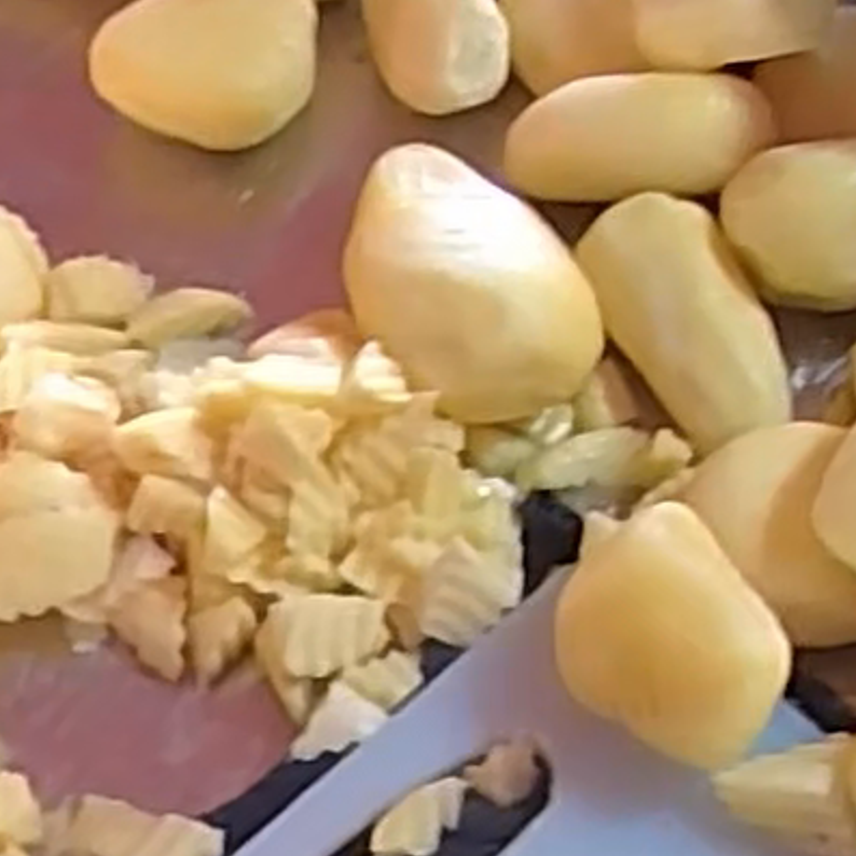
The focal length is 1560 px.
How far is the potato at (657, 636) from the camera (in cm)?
42.4
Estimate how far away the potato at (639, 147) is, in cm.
53.5
